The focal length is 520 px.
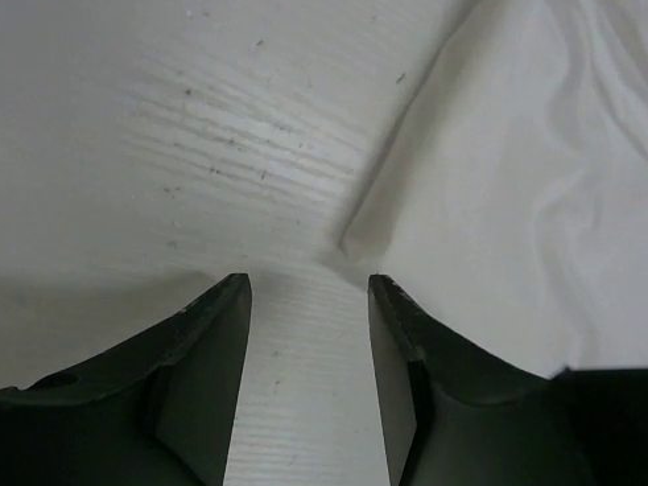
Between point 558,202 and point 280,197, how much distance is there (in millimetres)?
141

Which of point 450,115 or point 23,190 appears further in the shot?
point 450,115

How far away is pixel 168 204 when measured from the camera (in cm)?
15.2

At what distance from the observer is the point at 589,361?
26.4cm

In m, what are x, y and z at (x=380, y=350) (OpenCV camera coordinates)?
(0.015, 0.028, 0.137)

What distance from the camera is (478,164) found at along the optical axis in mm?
211

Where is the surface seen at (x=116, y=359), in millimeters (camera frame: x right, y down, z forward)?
(-34, 19, 86)

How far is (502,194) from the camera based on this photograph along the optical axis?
219mm

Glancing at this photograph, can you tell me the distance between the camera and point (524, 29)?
0.705 ft

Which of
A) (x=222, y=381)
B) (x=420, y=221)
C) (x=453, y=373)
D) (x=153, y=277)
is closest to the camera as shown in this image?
(x=453, y=373)

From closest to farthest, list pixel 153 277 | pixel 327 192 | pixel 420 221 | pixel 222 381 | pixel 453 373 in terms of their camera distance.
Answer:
pixel 453 373, pixel 222 381, pixel 153 277, pixel 327 192, pixel 420 221

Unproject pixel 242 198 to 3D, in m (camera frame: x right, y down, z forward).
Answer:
(-0.026, -0.014, 0.163)

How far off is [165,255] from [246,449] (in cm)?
7.2

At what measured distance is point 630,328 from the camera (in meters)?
0.279

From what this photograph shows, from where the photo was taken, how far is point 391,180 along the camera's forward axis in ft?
0.624

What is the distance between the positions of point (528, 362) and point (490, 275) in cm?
5.2

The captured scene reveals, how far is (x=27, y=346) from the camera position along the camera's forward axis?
13.9 centimetres

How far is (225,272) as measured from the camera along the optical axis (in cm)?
16.3

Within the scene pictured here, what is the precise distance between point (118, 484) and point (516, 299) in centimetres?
20.0

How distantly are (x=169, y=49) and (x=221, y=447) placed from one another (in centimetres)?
11.0

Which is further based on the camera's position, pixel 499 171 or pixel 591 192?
pixel 591 192

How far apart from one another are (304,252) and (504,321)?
107 millimetres

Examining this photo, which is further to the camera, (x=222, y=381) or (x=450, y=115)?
(x=450, y=115)
